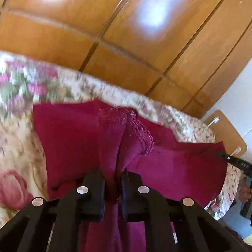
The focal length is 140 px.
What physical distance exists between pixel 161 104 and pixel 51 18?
68.1cm

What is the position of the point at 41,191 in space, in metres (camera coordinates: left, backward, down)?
(0.114, -0.159, 0.092)

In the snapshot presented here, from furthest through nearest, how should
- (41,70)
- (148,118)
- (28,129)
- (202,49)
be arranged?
(202,49), (148,118), (41,70), (28,129)

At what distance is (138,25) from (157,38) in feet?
0.38

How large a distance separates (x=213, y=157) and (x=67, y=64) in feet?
1.93

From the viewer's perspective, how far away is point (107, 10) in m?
0.39

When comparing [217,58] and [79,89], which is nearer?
[79,89]

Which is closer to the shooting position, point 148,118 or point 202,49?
point 148,118

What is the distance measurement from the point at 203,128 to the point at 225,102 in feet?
1.23

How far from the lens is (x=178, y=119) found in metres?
0.81

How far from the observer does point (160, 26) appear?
1.639 feet

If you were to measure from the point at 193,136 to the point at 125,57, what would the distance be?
1.954 ft

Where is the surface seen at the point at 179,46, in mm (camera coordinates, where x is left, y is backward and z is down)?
(-274, -604, -389)

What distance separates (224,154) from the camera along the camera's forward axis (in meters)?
0.33

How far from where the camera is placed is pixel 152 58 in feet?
2.02

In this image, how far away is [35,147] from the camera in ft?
0.66

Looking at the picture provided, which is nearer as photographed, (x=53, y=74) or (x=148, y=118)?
(x=53, y=74)

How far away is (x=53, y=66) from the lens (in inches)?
16.04

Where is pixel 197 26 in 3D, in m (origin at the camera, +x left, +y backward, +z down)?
(-0.373, -0.533, -0.495)

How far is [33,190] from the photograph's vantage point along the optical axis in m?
0.15

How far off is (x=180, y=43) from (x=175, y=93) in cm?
32.8

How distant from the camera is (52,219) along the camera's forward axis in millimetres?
59

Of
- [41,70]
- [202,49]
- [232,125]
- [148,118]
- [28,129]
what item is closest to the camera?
[28,129]
